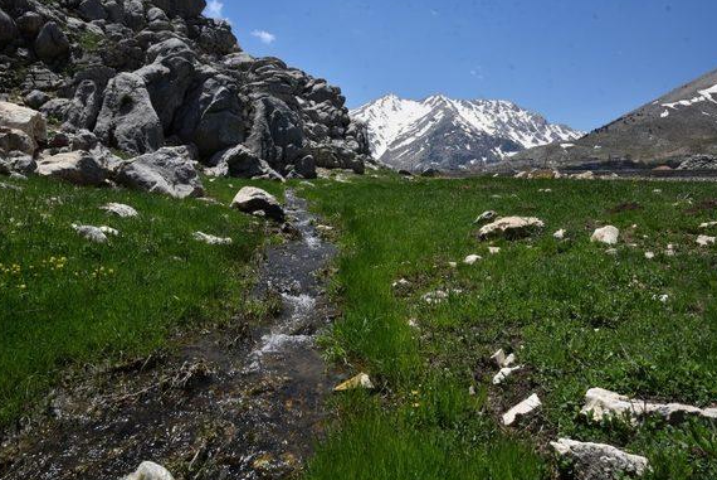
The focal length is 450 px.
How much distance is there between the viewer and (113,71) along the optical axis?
47.5 m

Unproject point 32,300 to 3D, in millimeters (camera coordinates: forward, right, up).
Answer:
(7719, -5434, -1005)

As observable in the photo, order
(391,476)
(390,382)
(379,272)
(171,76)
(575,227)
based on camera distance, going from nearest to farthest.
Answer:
(391,476) < (390,382) < (379,272) < (575,227) < (171,76)

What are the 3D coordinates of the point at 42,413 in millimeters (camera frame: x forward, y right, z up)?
(5923, -4035, -2216)

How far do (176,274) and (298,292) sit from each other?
3007 mm

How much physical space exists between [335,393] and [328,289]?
5.22m

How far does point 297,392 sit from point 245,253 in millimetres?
8255

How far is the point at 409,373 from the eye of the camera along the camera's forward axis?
701 centimetres

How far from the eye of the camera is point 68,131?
33.2 metres

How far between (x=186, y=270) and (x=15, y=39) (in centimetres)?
5689

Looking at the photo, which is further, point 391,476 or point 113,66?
point 113,66

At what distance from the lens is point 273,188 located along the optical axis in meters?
37.2

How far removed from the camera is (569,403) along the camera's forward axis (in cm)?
556

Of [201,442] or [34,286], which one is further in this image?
[34,286]

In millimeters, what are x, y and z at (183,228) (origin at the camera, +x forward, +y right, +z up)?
(14478, -5530, 358)

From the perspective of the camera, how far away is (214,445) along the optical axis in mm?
5658

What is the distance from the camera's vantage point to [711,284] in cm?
890

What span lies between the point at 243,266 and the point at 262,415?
755cm

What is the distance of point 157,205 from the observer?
1733 cm

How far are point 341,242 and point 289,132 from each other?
4830 cm

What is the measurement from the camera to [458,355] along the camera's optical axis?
24.7ft

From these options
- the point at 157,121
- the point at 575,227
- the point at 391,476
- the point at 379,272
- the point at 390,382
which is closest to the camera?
the point at 391,476

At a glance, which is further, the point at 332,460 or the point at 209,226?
the point at 209,226
